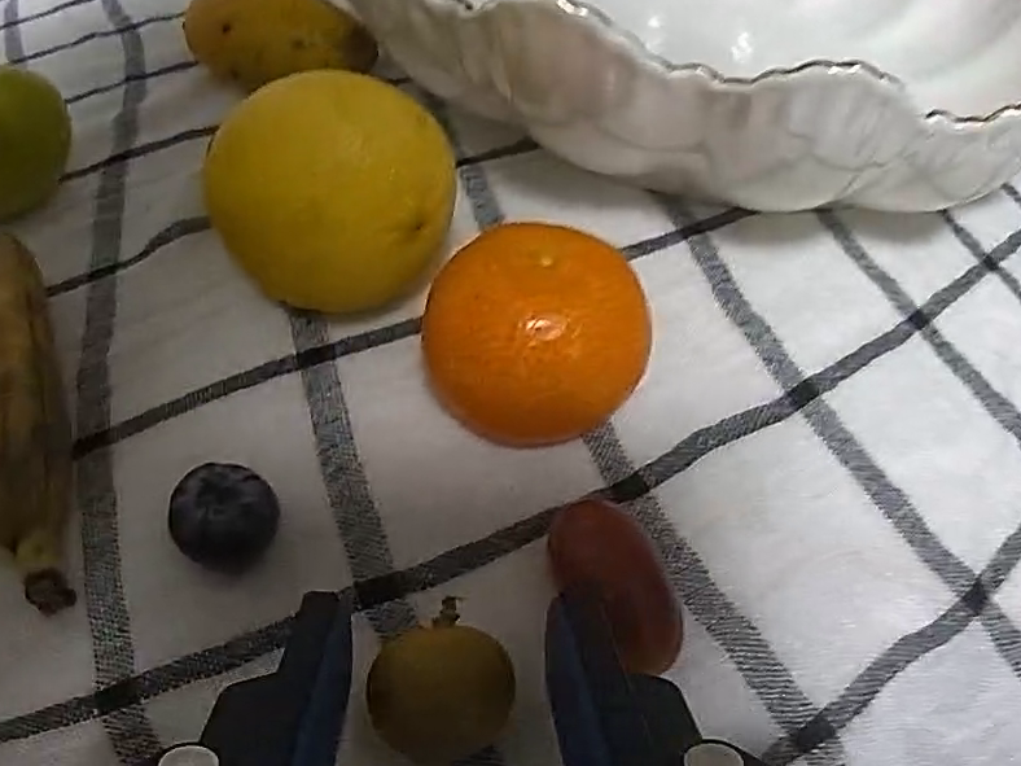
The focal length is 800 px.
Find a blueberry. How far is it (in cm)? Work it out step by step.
Position in the image: (224, 517)
Endpoints: (210, 569), (236, 464)
Span in pixels = √((236 − 210)² + (569 − 464)²) = 108 px
Real span ≈ 2.0 cm
Distance from the camera = focal length × real span ÷ span in pixels = 800 × 2.0 ÷ 108 = 14.8 cm
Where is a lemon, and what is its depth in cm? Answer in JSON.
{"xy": [332, 189], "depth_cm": 15.7}
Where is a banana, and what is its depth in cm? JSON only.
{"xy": [4, 407], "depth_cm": 14.4}
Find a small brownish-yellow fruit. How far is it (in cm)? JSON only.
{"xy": [442, 692], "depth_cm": 11.6}
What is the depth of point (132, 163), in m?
0.238
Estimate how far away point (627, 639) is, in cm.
12.6
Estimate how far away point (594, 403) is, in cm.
15.2
